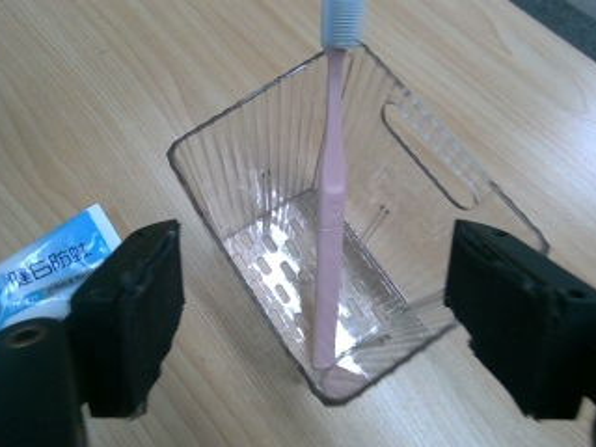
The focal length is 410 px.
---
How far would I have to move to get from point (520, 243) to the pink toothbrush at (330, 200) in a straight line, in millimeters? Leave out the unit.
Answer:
99
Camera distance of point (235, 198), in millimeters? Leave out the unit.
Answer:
213
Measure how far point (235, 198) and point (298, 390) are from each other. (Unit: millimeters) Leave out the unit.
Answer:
110
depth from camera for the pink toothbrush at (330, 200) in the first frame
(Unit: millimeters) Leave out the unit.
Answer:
179
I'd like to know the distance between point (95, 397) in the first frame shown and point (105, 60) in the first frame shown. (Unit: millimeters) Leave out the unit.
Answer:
294
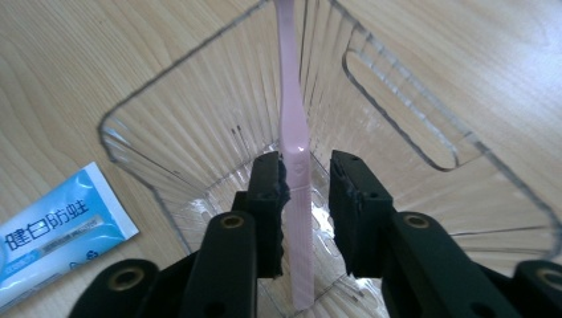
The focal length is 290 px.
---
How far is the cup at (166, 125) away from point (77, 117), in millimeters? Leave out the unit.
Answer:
151
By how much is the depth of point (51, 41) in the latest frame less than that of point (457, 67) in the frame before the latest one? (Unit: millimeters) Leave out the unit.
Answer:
75
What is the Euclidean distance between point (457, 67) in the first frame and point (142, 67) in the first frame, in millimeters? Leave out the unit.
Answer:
238
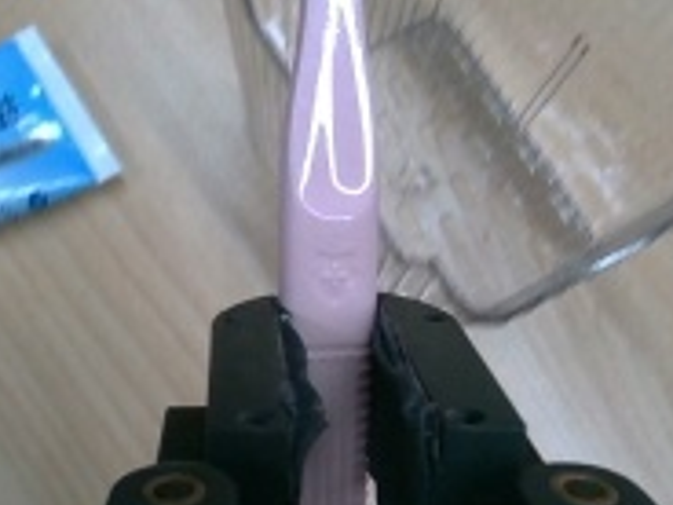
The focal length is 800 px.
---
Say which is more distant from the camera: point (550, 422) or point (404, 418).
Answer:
point (550, 422)
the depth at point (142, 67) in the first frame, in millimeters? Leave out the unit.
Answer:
294
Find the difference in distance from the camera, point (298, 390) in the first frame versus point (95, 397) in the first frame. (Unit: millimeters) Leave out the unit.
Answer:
153
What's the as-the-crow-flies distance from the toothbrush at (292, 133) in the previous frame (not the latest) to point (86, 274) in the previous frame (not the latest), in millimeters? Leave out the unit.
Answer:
174
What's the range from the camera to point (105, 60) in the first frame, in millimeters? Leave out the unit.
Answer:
295
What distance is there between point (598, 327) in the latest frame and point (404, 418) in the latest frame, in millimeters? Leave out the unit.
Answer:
191
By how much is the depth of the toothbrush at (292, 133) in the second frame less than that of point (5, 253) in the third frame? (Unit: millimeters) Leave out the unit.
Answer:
157
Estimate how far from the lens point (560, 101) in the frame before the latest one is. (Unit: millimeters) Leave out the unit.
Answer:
209
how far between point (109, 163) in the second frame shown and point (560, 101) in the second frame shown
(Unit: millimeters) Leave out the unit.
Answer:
329
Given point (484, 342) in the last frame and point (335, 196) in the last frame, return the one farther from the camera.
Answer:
point (484, 342) in the last frame
